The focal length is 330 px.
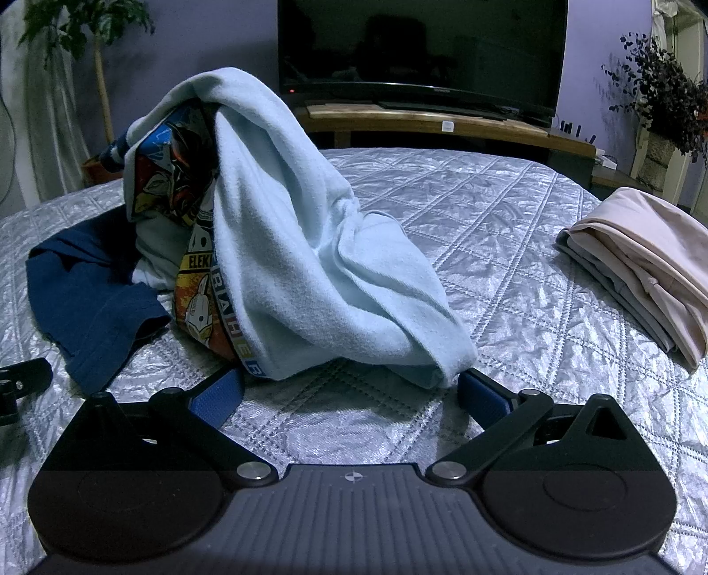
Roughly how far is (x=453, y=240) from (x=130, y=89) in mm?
1454

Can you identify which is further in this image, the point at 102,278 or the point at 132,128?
the point at 102,278

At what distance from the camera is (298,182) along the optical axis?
0.15 meters

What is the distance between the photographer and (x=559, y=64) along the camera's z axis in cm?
87.7

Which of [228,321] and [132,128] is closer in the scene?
[228,321]

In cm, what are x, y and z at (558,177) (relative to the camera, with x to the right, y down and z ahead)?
(36.2, -20.8, 46.2)

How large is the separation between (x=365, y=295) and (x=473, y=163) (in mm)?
419

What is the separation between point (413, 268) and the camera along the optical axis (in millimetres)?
145

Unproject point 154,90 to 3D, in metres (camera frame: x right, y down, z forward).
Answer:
(-0.801, -0.842, 0.976)

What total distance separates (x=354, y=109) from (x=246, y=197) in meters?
0.89

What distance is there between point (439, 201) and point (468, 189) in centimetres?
6.4

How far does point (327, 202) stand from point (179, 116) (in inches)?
4.32

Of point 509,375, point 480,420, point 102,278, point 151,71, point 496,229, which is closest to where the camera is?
point 480,420

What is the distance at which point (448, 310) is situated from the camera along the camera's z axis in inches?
5.04

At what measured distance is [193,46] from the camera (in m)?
0.91

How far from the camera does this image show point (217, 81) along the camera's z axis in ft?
0.46

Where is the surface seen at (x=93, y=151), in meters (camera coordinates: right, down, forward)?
(-1.143, -0.647, 1.030)

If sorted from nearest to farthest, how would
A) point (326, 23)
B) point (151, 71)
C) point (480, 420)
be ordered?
point (480, 420) < point (326, 23) < point (151, 71)

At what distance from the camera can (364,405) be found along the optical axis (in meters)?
0.15

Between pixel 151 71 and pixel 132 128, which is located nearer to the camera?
pixel 132 128

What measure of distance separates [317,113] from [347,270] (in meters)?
0.85

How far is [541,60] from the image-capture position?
0.87 m

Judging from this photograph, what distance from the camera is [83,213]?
1.109 ft
